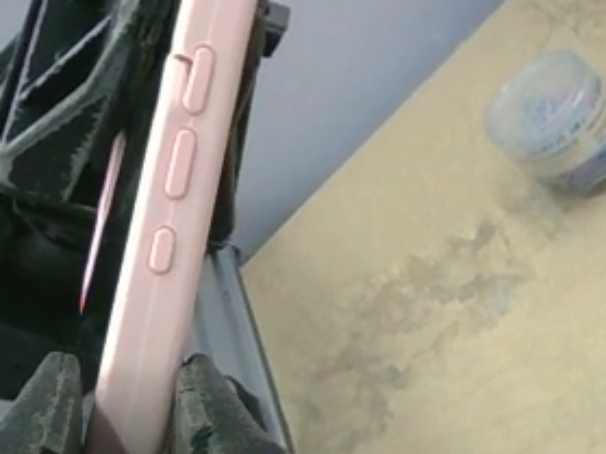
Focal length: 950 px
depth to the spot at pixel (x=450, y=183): 0.619 meters
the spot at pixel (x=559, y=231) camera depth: 0.521 meters
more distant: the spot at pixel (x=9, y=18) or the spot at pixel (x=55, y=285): The spot at pixel (x=9, y=18)
